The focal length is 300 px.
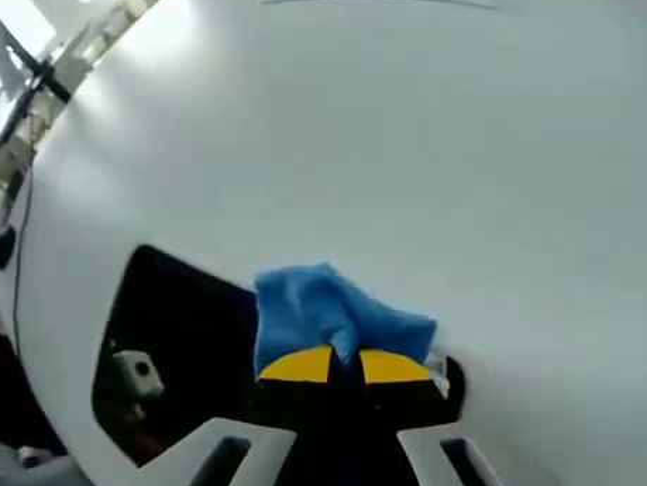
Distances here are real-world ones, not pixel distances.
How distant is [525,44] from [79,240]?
1.529 ft

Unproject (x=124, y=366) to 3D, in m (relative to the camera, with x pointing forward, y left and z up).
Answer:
(0.164, 0.140, -0.092)

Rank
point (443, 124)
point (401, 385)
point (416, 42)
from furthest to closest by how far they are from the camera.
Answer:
point (416, 42) → point (443, 124) → point (401, 385)

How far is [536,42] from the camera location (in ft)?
0.563

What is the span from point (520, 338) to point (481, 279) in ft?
0.127

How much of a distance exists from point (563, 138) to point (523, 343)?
0.447 feet

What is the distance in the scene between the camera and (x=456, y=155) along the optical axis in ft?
0.523

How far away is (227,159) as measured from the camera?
20.2cm

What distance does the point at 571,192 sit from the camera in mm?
132

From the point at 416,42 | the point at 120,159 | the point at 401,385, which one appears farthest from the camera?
the point at 120,159

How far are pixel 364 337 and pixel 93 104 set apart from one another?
0.518 m

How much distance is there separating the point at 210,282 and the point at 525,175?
198 millimetres

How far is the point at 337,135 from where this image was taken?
18.4 centimetres

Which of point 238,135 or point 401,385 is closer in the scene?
point 401,385

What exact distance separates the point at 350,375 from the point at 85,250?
0.883 ft

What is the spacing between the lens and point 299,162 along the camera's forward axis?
0.185 m

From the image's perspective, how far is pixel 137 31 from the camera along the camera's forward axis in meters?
0.423

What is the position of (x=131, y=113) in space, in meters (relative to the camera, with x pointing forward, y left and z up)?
(0.275, 0.230, 0.148)

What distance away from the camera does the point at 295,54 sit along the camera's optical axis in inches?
8.99

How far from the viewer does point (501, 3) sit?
198 mm

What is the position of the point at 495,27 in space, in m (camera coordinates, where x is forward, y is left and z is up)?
(0.188, -0.161, 0.197)

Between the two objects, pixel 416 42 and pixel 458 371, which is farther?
pixel 416 42

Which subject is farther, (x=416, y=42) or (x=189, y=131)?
(x=189, y=131)
